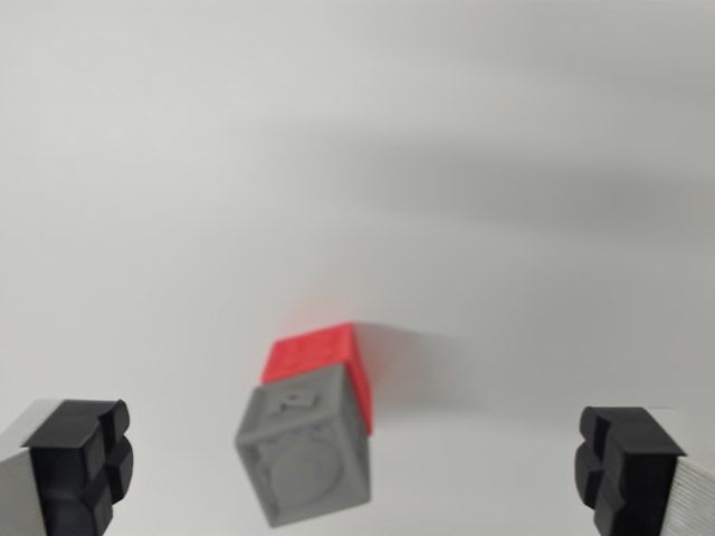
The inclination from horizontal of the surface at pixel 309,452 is 5°.
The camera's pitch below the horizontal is 74°.
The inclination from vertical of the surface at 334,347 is 2°.
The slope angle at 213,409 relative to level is 0°.
